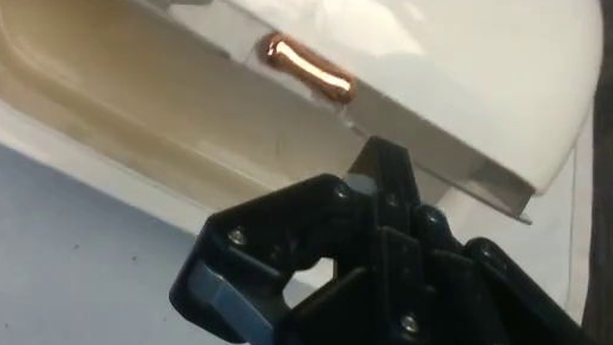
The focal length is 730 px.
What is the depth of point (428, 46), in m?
0.310
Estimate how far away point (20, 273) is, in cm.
57.0
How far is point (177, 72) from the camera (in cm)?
53.7
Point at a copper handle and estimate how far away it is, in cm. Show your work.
Pixel: (309, 67)
Opposite edges: (261, 41), (353, 96)
Size in the image = √((353 - 261)² + (96 - 41)²) = 107 px
True size ≈ 4.5 cm
Depth = focal length · true size / size in the image = 730 · 4.5 / 107 = 30.7 cm
